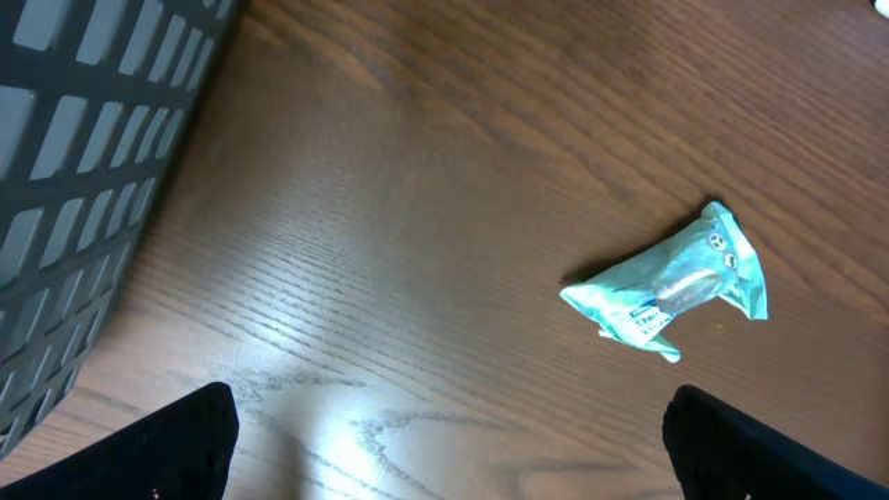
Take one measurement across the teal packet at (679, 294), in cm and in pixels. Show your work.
Real size ≈ 11.0 cm
Endpoints: (607, 337), (754, 251)
Size in pixels = √((754 − 607)² + (337 − 251)²) = 170 px
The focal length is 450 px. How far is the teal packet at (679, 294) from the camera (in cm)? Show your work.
Depth = focal length × real size ÷ size in pixels = 450 × 11.0 ÷ 170 = 29.1 cm
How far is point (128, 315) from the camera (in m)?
0.281
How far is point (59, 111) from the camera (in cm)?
14.8
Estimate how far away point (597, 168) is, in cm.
30.0
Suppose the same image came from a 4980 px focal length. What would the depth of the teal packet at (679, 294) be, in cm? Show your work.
Depth = focal length × real size ÷ size in pixels = 4980 × 11.0 ÷ 170 = 322.2 cm
